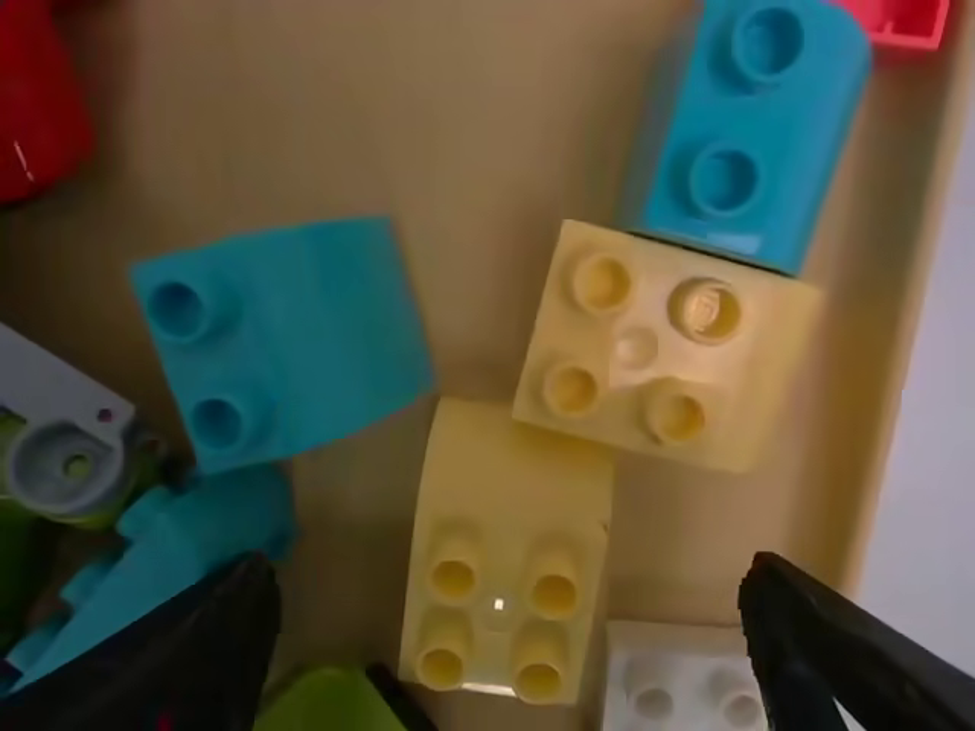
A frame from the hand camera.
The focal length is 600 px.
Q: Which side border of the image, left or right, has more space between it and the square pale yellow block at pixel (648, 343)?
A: left
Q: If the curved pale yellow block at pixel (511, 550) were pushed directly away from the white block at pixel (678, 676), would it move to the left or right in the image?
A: left
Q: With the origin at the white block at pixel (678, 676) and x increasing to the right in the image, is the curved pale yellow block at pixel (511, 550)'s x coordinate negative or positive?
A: negative
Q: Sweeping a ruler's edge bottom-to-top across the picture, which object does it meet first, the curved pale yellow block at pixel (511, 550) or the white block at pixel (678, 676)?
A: the white block
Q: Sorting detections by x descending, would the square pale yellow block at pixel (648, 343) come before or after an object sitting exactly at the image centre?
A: before
